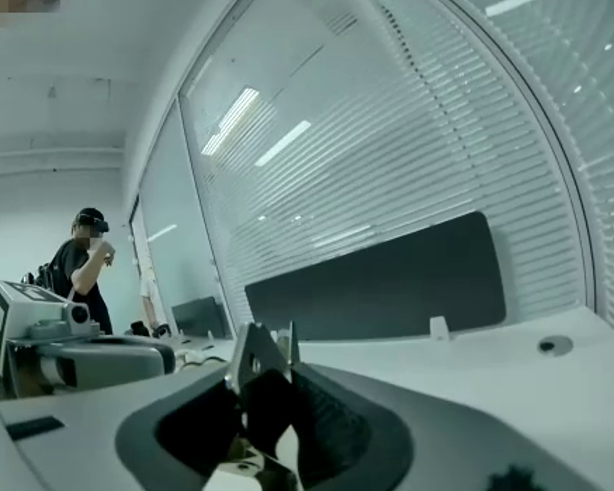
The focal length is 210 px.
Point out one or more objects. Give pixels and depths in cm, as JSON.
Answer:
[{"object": "person", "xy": [85, 266], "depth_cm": 61.3}]

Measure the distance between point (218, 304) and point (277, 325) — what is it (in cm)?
40.8

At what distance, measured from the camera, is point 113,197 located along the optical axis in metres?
1.910

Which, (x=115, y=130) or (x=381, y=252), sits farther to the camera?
(x=115, y=130)

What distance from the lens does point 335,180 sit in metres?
0.591

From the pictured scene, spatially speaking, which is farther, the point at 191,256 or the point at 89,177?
the point at 89,177

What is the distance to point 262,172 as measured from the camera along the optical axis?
727mm

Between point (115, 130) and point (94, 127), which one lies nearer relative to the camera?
point (94, 127)

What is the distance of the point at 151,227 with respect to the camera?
145.4 cm

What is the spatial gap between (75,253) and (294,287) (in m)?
1.048

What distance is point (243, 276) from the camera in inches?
33.24

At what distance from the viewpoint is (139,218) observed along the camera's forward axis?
1.749 m

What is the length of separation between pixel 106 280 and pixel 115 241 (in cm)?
47.6

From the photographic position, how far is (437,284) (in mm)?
433

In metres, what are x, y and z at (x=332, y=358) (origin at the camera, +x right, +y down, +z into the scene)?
(0.073, 0.289, 0.514)

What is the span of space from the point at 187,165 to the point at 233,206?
47.1 centimetres

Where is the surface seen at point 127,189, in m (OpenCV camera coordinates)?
(-2.000, -0.675, 1.839)

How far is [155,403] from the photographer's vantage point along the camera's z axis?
0.050 meters
